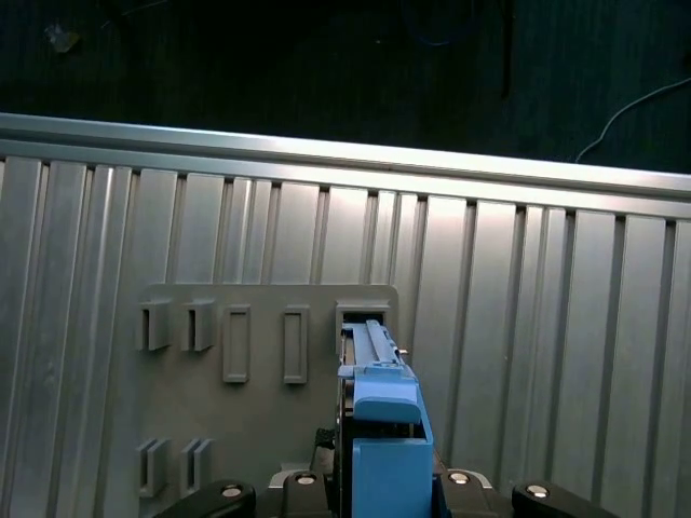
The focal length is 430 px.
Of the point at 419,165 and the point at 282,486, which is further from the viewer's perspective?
the point at 419,165

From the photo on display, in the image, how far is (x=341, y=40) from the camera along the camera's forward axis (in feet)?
3.839

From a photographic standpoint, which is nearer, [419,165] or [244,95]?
[419,165]

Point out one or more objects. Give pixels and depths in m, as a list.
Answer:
- holder plate [271,410]: 0.334 m

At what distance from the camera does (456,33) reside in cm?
115.5

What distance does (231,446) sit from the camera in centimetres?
33.5

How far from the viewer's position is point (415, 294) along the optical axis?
344 mm

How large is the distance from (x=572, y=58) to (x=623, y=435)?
113.1 cm

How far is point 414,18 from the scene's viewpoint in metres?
1.162

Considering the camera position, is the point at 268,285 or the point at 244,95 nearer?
the point at 268,285

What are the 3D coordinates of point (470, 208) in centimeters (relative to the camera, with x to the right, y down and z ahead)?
(10.1, -4.5, 34.7)

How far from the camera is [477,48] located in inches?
45.28

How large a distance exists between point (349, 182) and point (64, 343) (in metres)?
0.271

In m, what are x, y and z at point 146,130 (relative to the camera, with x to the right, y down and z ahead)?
(-0.166, -0.112, 0.352)

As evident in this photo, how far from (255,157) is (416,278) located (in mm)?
165

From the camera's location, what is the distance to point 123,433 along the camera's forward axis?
0.347 meters

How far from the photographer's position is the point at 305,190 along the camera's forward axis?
0.348 meters

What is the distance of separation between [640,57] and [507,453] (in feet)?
4.124
